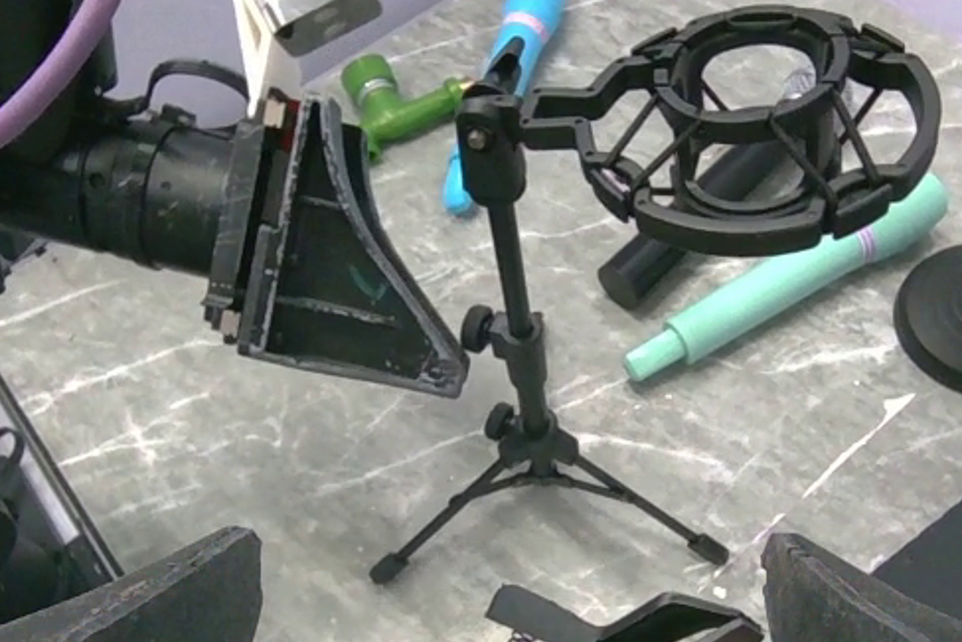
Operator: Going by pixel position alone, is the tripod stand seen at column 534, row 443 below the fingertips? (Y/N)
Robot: N.
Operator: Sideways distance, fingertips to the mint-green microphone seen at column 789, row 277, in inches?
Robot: Maybe 6.2in right.
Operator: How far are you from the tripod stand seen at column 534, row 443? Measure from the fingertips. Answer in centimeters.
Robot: 30.7cm, roughly.
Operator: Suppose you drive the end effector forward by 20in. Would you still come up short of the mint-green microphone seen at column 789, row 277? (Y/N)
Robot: N
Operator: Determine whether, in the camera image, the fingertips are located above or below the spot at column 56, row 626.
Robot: In the camera image, the fingertips are above the spot at column 56, row 626.
